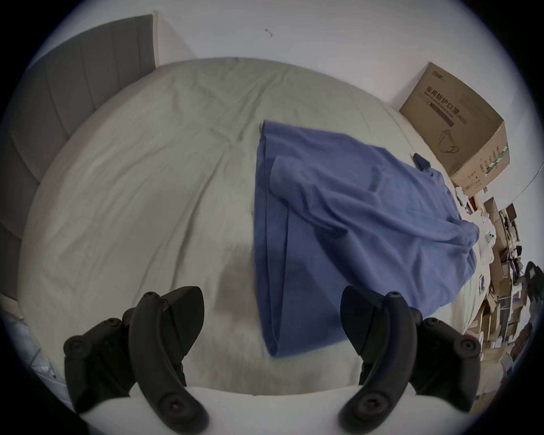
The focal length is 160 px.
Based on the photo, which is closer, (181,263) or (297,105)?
(181,263)

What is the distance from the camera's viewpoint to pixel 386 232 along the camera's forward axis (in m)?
0.169

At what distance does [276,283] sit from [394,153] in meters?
0.387

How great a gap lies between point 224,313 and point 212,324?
0.014 meters

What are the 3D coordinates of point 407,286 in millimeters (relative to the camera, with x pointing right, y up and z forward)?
(167, -84, 140)

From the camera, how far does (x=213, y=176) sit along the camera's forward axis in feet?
0.519

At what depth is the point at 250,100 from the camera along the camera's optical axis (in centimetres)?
25.8

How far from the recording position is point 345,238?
14.4cm

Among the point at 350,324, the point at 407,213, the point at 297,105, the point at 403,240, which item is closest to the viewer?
the point at 350,324

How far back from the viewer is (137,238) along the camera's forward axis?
0.114 meters

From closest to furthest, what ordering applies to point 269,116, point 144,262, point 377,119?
point 144,262 → point 269,116 → point 377,119

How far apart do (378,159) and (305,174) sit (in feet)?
0.593

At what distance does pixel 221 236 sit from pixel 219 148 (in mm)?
114

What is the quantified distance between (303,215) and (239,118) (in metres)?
0.184

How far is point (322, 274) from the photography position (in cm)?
13.2

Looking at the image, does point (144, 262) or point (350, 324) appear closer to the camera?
point (350, 324)

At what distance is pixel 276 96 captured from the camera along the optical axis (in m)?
0.286

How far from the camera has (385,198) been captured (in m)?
0.195

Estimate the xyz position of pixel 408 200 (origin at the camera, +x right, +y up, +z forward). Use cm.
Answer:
(23.5, 3.0, 21.3)

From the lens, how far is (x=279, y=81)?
0.354 m

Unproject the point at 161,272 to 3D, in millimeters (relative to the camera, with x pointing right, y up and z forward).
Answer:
(-90, -44, 107)

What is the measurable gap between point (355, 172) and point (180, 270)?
0.783 feet

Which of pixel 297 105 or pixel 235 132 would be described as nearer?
pixel 235 132
